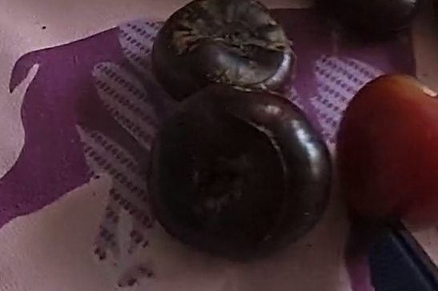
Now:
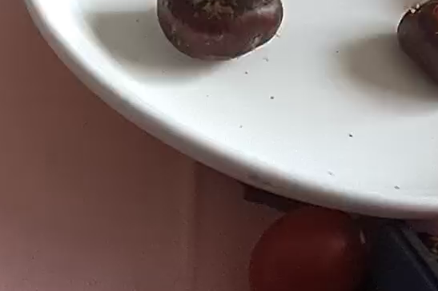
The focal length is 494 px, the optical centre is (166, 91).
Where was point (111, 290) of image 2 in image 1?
out of view
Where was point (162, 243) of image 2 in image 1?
out of view
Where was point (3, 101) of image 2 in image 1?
out of view
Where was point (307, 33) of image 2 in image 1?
out of view
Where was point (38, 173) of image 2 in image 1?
out of view
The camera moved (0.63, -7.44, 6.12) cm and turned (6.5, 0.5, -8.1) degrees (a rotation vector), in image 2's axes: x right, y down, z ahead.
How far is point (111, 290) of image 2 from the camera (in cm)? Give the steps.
Match in image 1: out of view, so can't triangulate
Estimated depth ≈ 12.5 cm
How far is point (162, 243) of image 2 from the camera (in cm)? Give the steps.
Match in image 1: out of view, so can't triangulate
Estimated depth ≈ 13.5 cm
